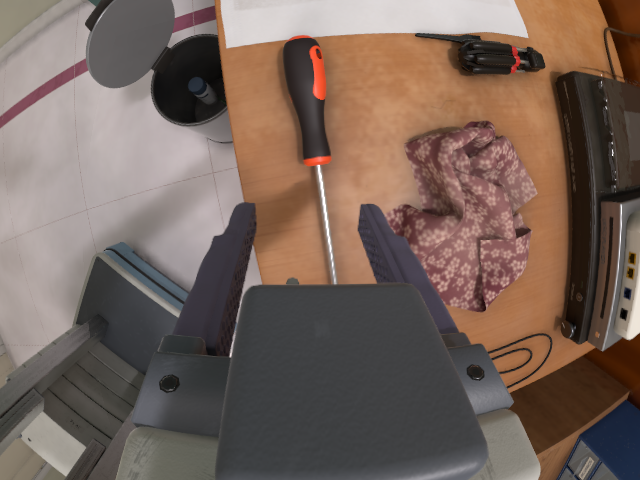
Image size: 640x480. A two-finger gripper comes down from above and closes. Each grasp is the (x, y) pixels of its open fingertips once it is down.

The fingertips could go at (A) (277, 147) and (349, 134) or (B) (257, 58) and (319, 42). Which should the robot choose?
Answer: A

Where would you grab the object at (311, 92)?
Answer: [[291, 164], [342, 156]]

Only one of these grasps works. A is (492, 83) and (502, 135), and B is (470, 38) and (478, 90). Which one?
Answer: B

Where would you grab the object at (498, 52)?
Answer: [[485, 39], [502, 89]]

